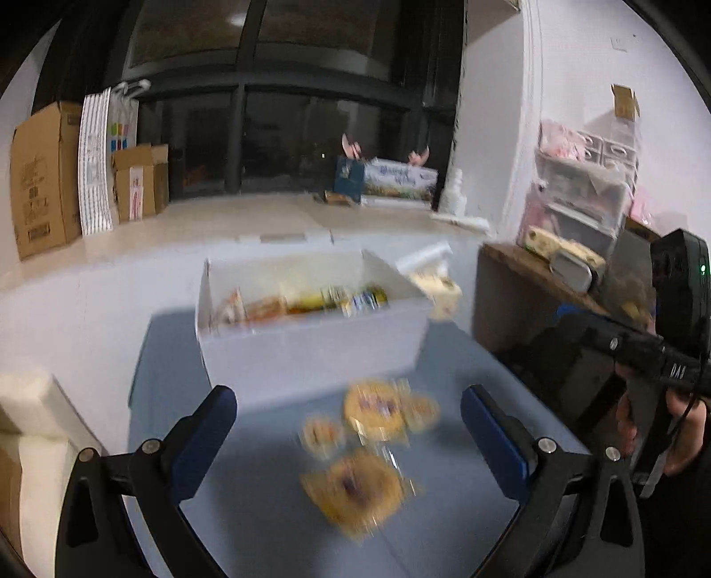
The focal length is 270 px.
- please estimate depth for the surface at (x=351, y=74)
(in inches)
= 30.0
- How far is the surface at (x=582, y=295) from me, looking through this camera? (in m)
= 0.483
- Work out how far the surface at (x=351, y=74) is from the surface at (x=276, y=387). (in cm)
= 108.9
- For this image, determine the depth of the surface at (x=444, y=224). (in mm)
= 766
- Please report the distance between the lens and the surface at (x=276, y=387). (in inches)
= 11.9
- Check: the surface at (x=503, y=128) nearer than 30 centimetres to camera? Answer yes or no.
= no
